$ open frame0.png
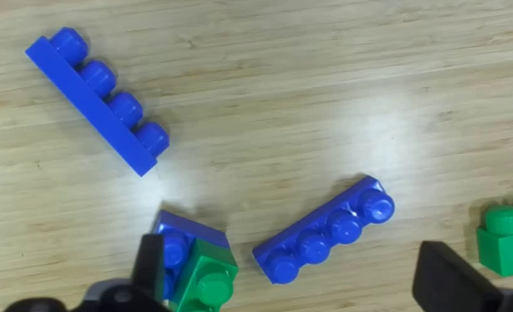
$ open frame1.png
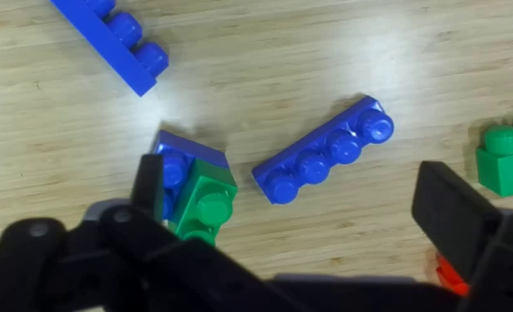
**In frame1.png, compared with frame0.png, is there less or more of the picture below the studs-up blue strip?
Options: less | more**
more

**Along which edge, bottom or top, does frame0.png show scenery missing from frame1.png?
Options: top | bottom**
top

